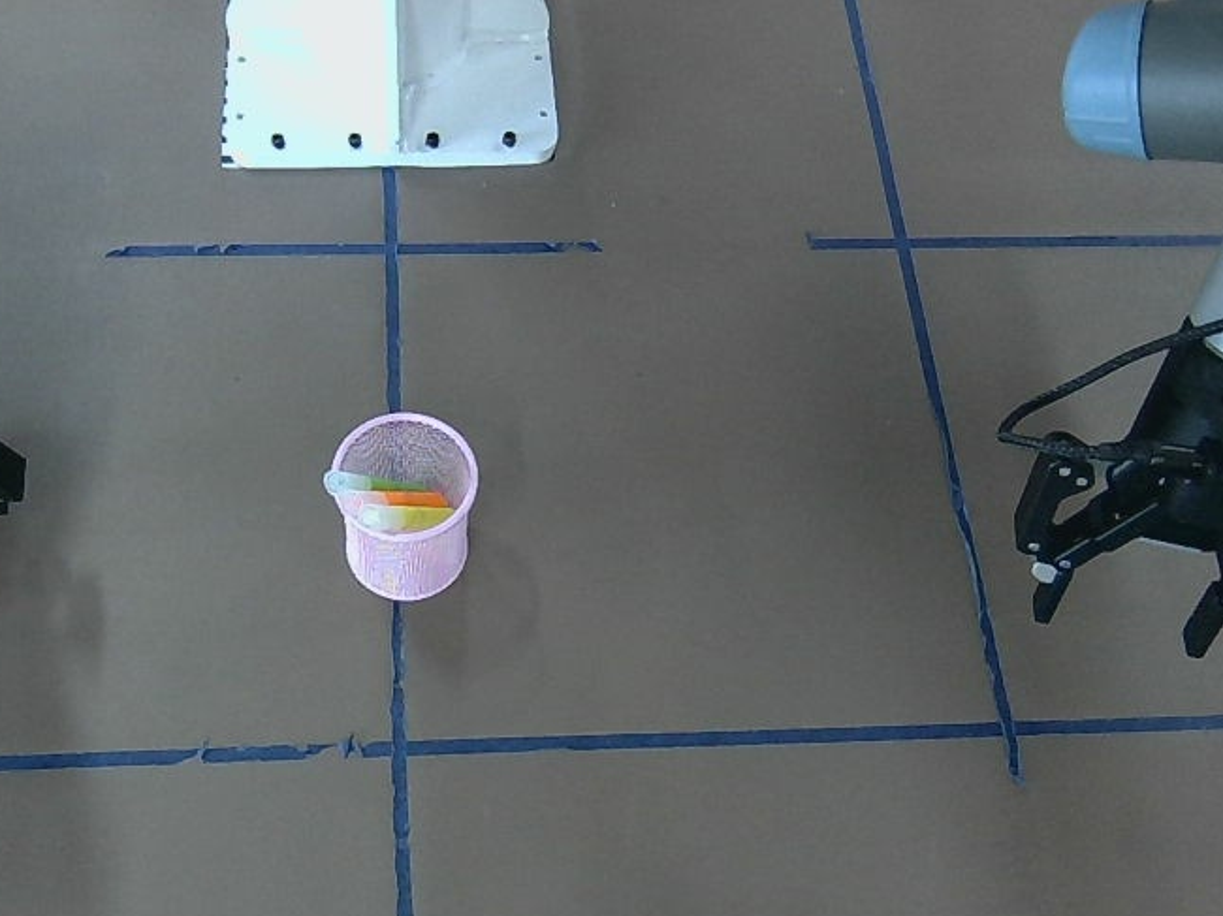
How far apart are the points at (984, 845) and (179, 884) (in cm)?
50.4
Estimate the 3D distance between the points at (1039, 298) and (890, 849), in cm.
46.8
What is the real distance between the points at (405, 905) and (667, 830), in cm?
17.0
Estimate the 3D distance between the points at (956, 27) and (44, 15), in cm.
77.2
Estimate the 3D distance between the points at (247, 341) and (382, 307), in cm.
10.4
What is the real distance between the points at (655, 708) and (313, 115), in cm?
54.4
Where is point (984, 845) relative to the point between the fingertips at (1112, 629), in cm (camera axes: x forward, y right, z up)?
13.4, -1.7, -14.1
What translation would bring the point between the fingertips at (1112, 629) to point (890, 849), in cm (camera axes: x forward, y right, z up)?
12.8, -7.8, -14.2
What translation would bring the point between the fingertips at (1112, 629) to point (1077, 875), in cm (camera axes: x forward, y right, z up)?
12.8, 3.9, -15.9
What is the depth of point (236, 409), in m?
0.928
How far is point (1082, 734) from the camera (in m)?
0.855
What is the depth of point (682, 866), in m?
0.809
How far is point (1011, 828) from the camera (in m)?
0.832
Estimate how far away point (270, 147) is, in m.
1.016
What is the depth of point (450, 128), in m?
1.023
